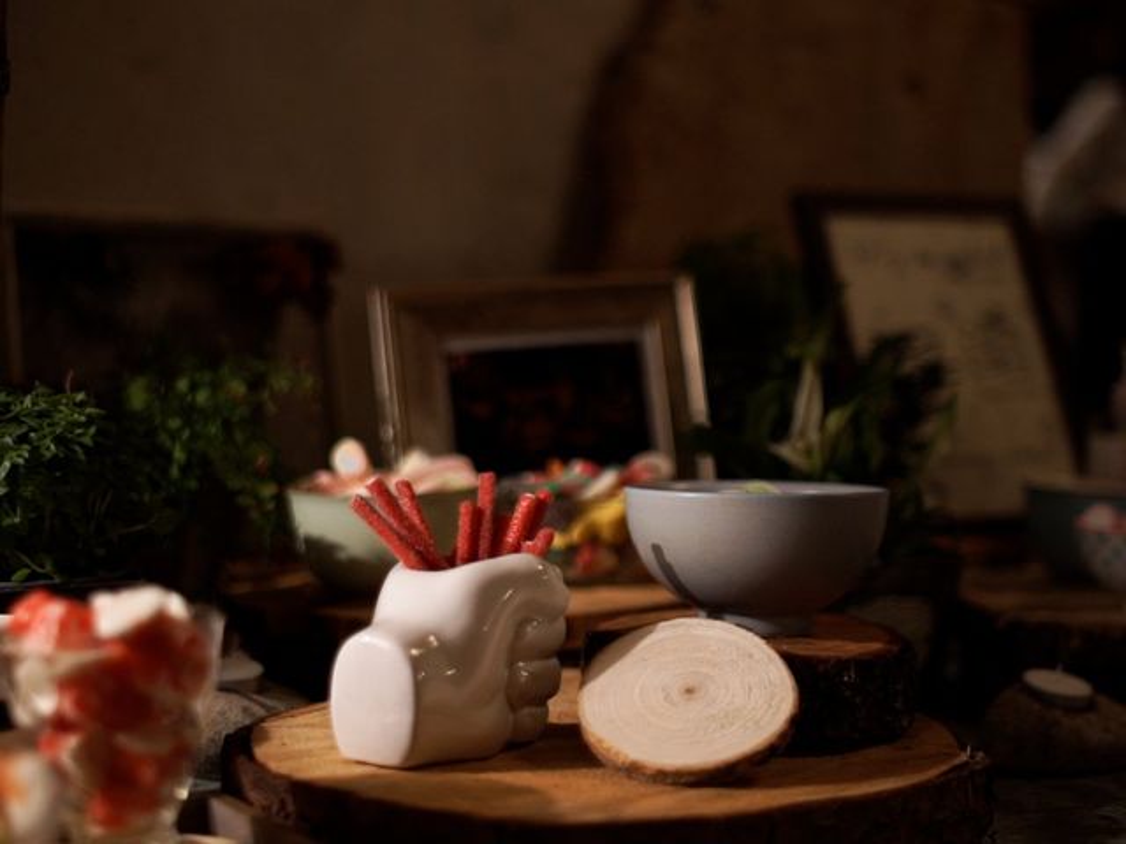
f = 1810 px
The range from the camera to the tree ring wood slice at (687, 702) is 35.2 inches.
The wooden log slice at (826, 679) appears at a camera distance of 36.7 inches.
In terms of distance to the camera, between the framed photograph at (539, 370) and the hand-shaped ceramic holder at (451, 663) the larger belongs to the framed photograph.
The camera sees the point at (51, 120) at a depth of 49.5 inches.
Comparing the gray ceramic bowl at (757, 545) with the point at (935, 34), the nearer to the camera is the gray ceramic bowl at (757, 545).
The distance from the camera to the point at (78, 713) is 31.0 inches.
